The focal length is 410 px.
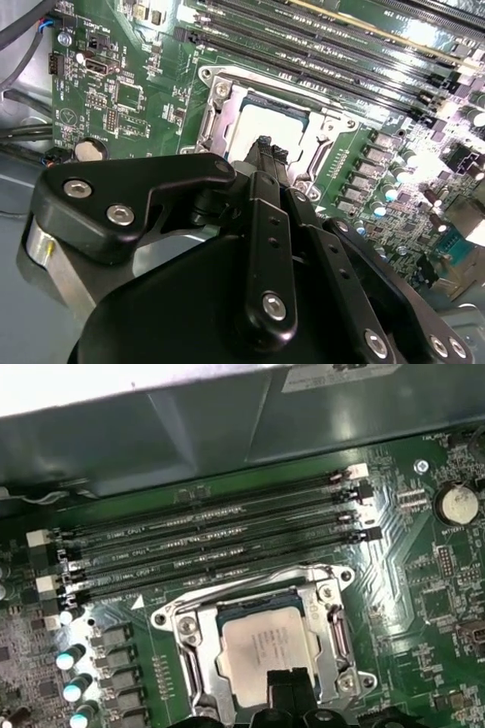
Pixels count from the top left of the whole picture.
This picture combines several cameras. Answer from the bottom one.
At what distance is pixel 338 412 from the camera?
134 mm

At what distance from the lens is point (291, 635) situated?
0.198 m

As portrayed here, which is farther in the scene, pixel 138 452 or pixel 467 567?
pixel 467 567

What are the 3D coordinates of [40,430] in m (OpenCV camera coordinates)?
(-0.049, -0.028, 0.101)

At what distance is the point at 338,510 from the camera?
0.201 m

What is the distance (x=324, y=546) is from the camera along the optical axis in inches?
8.01

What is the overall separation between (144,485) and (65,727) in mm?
121

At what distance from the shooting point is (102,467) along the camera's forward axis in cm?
15.5

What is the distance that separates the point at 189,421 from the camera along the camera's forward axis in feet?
0.368

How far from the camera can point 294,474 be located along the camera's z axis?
0.663ft

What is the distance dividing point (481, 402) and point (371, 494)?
0.059 metres

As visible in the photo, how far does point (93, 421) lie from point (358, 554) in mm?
147

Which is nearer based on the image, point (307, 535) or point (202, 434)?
point (202, 434)

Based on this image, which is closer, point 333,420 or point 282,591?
point 333,420

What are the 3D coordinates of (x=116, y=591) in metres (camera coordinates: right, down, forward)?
(-0.060, 0.021, 0.200)

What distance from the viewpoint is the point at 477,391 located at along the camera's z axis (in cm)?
14.2

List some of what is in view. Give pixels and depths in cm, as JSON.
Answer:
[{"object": "cpu cover", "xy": [330, 631], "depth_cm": 20.0}]

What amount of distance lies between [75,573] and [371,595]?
5.67 inches
